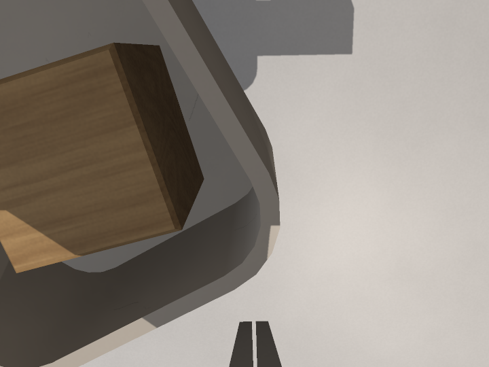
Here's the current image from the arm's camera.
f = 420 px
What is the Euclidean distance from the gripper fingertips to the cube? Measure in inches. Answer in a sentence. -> The distance from the fingertips to the cube is 2.5 inches.
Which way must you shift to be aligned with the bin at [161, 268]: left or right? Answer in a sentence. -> To bring the tool in line with the bin, nudge it left.
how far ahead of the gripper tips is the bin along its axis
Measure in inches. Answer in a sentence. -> The gripper's remaining advance to be level with the bin is 0.7 inches.
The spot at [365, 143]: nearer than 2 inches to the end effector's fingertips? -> No
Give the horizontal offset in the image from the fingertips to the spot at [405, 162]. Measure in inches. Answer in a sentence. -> In the left-right direction, the spot at [405, 162] is displaced from the claw by 2.0 inches to the right.
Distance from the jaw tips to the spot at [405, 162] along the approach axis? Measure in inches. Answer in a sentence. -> Ignoring sideways offset, the spot at [405, 162] is ahead of the fingertips along the tool axis by 1.6 inches.
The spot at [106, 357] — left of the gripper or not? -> Yes
